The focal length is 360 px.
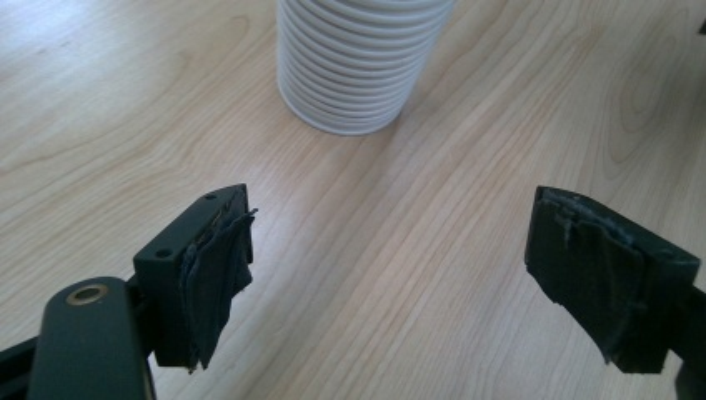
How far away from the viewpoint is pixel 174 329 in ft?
0.22

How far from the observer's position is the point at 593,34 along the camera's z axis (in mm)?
263

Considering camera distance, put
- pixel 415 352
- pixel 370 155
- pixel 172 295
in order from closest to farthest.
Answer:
pixel 172 295 → pixel 415 352 → pixel 370 155

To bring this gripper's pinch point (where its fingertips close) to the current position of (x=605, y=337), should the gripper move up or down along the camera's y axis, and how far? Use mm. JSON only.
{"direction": "down", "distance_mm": 21}

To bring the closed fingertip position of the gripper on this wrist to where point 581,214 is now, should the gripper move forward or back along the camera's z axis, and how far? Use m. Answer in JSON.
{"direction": "back", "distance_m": 0.034}

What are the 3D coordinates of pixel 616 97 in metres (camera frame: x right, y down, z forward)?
(0.176, -0.069, 0.239)

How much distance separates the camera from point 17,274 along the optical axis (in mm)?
135

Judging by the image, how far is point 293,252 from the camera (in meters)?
0.16

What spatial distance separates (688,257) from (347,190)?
0.13 m

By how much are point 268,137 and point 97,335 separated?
13.4 cm

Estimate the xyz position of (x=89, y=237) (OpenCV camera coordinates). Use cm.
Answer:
(-10.6, 1.5, 14.5)

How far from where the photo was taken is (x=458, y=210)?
18.1cm

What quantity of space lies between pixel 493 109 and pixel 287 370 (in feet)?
0.58

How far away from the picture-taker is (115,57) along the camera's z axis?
0.592ft

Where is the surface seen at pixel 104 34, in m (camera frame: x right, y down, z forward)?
(-0.129, -0.086, 0.185)

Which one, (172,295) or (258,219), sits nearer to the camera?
(172,295)

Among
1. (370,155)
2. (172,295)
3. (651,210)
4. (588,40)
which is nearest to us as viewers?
(172,295)

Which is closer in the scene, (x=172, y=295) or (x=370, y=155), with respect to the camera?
(x=172, y=295)

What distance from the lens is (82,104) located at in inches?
6.59

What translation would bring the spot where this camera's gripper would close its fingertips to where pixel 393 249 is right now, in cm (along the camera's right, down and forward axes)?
(0.9, 1.5, 5.3)

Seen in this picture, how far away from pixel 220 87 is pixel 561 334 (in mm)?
204

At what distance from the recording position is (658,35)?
0.910 ft

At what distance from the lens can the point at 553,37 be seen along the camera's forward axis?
25.3cm

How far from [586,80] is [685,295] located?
225 millimetres

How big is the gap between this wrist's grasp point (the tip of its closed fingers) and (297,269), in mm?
57

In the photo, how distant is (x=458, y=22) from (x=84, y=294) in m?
0.25

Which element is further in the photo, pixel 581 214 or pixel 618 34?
pixel 618 34
